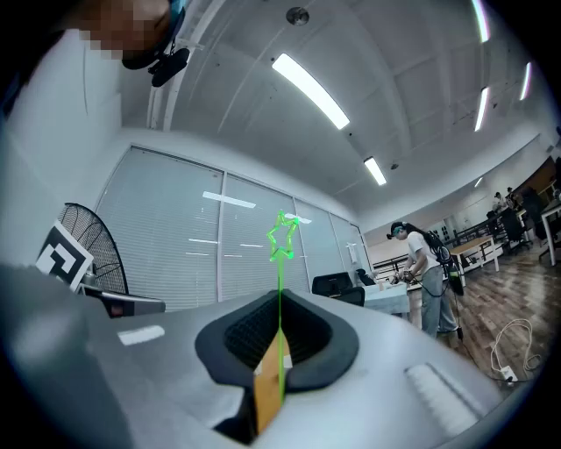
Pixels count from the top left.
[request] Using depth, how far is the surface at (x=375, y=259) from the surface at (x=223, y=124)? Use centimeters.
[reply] 611.1
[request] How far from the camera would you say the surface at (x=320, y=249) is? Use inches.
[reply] 80.4
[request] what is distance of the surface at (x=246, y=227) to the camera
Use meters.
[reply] 1.340
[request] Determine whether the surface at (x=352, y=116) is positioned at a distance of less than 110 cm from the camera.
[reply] no
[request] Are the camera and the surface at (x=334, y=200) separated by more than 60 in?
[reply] yes
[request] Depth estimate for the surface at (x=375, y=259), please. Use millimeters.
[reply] 4453
